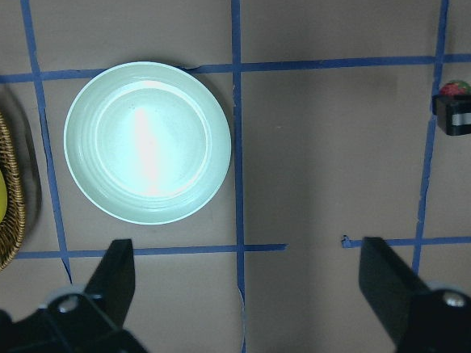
How far from the tips of my gripper is the plate at x=146, y=134?
Answer: approximately 13 inches
